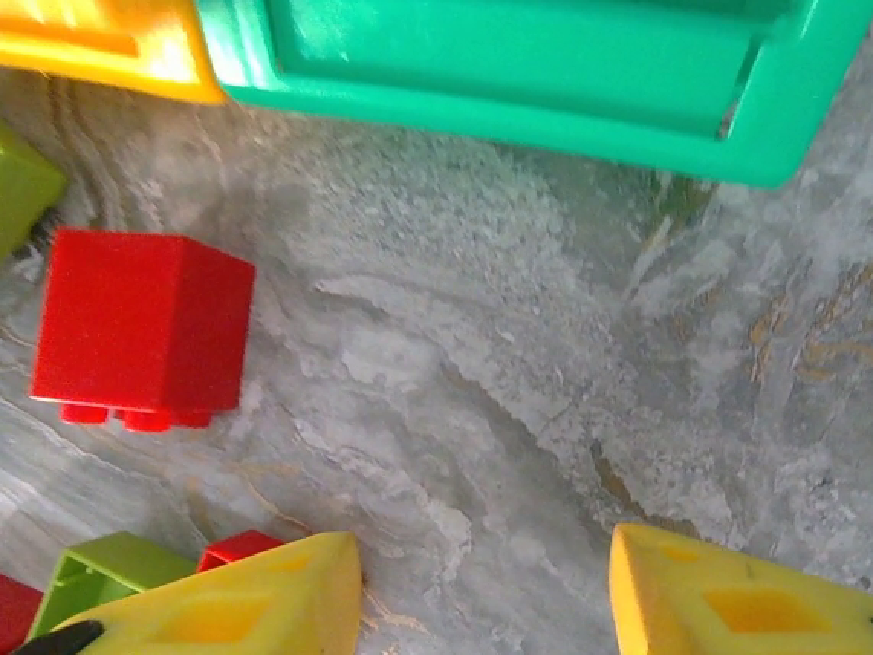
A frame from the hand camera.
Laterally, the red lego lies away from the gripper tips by 74 mm to the left.
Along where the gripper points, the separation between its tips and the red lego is 46 mm.
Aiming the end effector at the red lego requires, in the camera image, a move up.
